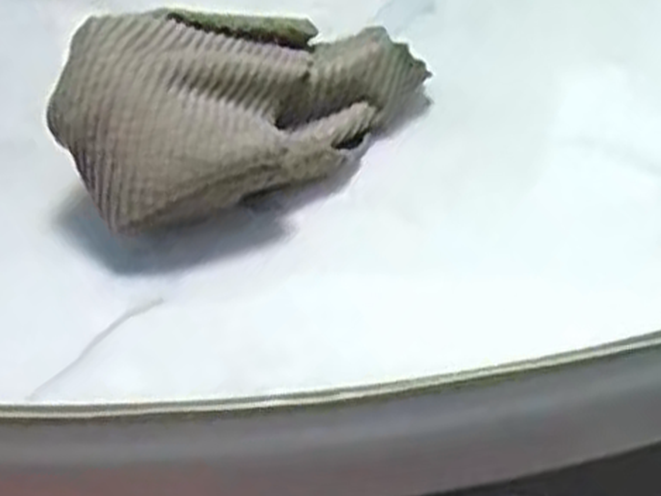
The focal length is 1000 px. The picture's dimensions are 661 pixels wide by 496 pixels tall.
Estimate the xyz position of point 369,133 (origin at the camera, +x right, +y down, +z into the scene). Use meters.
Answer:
(0.016, -0.047, 0.414)

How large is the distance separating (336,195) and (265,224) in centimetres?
3.1

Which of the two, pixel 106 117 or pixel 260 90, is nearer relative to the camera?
pixel 106 117

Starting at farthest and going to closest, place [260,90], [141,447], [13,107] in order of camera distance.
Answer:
1. [13,107]
2. [260,90]
3. [141,447]

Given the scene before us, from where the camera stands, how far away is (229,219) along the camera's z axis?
1.231 feet

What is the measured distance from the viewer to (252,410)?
0.318 metres

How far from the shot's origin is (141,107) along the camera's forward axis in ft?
1.160

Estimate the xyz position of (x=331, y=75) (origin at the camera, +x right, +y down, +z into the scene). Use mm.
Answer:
(1, -70, 406)

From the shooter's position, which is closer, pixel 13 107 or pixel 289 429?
pixel 289 429

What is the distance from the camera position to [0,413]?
1.008 feet

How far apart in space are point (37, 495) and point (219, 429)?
7.0cm

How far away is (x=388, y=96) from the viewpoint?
0.417 m

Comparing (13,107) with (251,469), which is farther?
(13,107)

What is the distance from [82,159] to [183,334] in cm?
7.3

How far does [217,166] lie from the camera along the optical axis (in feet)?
1.170

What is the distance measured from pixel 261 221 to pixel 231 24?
3.99 inches

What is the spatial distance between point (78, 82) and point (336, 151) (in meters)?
0.101

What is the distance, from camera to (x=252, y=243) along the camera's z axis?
37.5cm

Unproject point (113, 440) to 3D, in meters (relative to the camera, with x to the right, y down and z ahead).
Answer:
(-0.069, 0.061, 0.318)

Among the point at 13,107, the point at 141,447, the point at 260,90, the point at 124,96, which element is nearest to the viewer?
the point at 141,447

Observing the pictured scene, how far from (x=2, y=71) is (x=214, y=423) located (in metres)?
0.231

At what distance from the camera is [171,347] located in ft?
1.192

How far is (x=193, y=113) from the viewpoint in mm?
363
